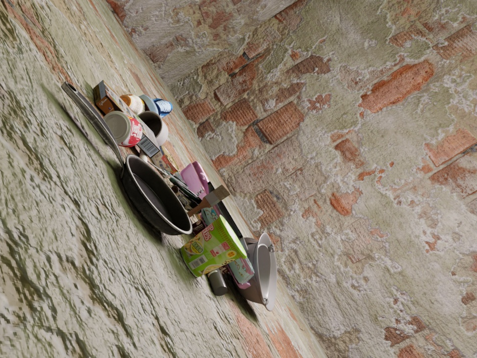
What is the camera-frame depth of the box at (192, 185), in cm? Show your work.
Opposite edges: (180, 170), (200, 202)
Physical size across the view ≈ 11.1 cm
Apparent size = √((200 - 180)² + (202 - 170)²) = 38 px
Focal length ≈ 460 px
Depth = focal length × physical size / apparent size = 460 × 11.1 / 38 = 134.4 cm
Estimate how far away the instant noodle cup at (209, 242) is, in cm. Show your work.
Opposite edges: (187, 267), (235, 234)
Physical size across the view ≈ 11.8 cm
Apparent size = √((235 - 187)² + (267 - 234)²) = 58 px
Depth = focal length × physical size / apparent size = 460 × 11.8 / 58 = 93.6 cm
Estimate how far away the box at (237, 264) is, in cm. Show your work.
Opposite edges: (213, 206), (248, 287)
Physical size across the view ≈ 21.6 cm
Apparent size = √((248 - 213)² + (287 - 206)²) = 88 px
Depth = focal length × physical size / apparent size = 460 × 21.6 / 88 = 112.9 cm
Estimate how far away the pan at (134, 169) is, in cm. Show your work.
Opposite edges: (71, 84), (161, 232)
Physical size across the view ≈ 31.1 cm
Apparent size = √((161 - 71)² + (232 - 84)²) = 173 px
Depth = focal length × physical size / apparent size = 460 × 31.1 / 173 = 82.7 cm
